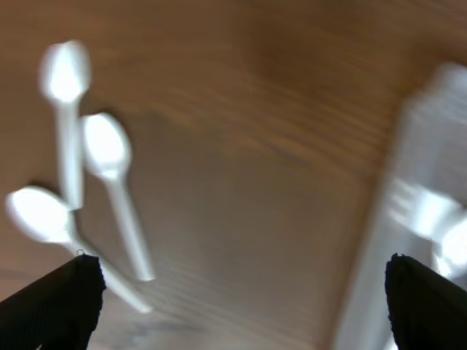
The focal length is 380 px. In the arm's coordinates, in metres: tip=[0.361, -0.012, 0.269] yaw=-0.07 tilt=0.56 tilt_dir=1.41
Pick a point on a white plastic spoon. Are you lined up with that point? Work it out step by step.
White plastic spoon: pixel (66, 66)
Where the gripper would land: (222, 206)
Gap right in the image ≈ -0.159 m
Gap up in the image ≈ 0.136 m
Image right, in the arm's axes = (cos(yaw), sin(yaw)) = (cos(-0.07), sin(-0.07)) = (0.998, -0.070)
Image up, in the arm's axes = (-sin(yaw), cos(yaw)) = (0.070, 0.998)
Move = gap right · image right + gap up · image up = -0.159 · (0.998, -0.070) + 0.136 · (0.070, 0.998) = (-0.149, 0.147) m
New position = tip + move = (0.361, -0.012) + (-0.149, 0.147) = (0.212, 0.135) m
Distance to move = √((-0.149)² + 0.147²) = 0.209 m
Lined up (within 0.02 m)? 0.209 ≥ 0.02, so no
